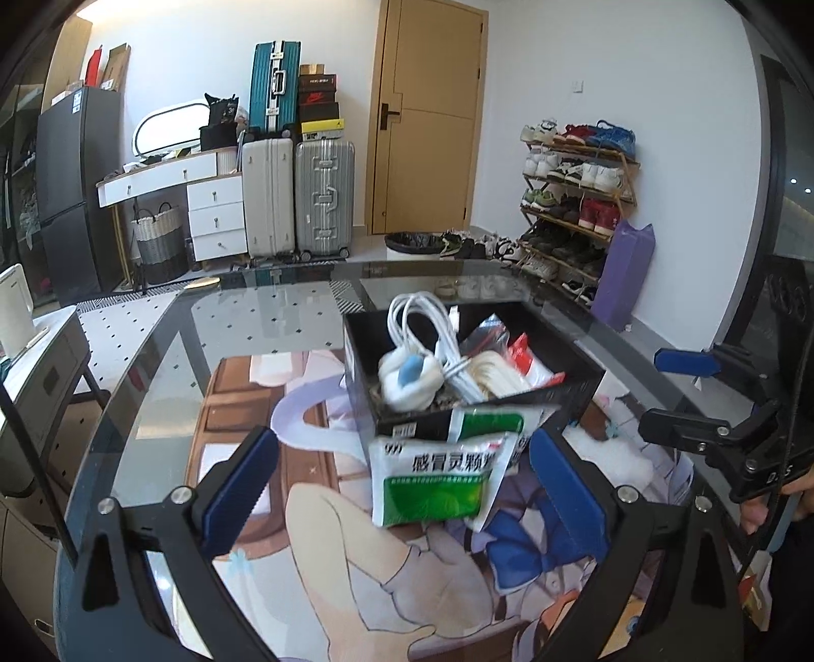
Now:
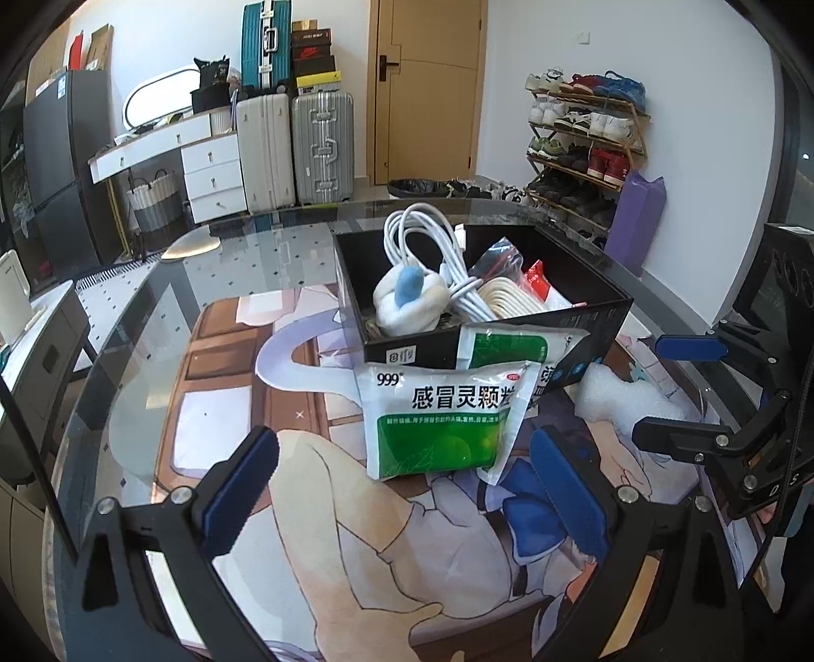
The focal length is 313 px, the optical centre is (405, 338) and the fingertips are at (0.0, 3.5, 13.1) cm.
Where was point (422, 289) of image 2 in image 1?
[421, 372]
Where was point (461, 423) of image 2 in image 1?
[451, 483]
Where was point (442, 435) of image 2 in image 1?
[436, 492]
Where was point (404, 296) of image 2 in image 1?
[406, 378]
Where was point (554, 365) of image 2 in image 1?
[530, 434]
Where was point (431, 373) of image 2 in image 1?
[427, 444]
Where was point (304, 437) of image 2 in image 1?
[318, 489]
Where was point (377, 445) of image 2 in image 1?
[382, 500]
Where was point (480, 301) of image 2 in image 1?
[469, 379]
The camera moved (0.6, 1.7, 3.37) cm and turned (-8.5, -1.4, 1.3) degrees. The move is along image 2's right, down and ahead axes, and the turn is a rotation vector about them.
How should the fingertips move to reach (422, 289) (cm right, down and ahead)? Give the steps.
Same point in image 1: (421, 372)
Lens distortion: small
Without the rotation = (421, 372) rotated by (8.5, 1.4, -1.3) degrees = (429, 325)
Disparity in y = 325 − 289 = 36 px
Pixels from centre = 325 − 338 = -13 px
Depth = (focal length × move down − pixels from centre × move ahead) ÷ disparity = (313 × 1.7 − (-13) × 3.37) ÷ 36 = (532.1 − (-43.81)) ÷ 36 = 575.91 ÷ 36 = 16.0 cm
Right of the camera = (x − centre x) × depth ÷ focal length = (422 − 405) × 16.0 ÷ 313 = 0.9 cm
Down from the camera = (y − centre y) × depth ÷ focal length = (289 − 338) × 16.0 ÷ 313 = -2.5 cm
From the fingertips = (right, down, depth) − fingertips = (0.9, -2.5, 16.0) − (0.0, 3.5, 13.1) = (0.9, -6.0, 2.9) cm
Is that point where the fingertips would close? no
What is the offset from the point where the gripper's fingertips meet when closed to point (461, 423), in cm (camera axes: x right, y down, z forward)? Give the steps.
Same point in image 1: (451, 483)
Lens distortion: small
Without the rotation = (451, 483) rotated by (8.5, 1.4, -1.3) degrees = (459, 429)
Disparity in y = 429 − 423 = 6 px, too small to triangulate
Depth ≈ 13.8 cm
Right of the camera ≈ 2.6 cm
Down from the camera ≈ 3.9 cm
From the fingertips = (right, down, depth) − fingertips = (2.6, 3.9, 13.8) − (0.0, 3.5, 13.1) = (2.6, 0.4, 0.7) cm
Is that point where the fingertips would close? maybe
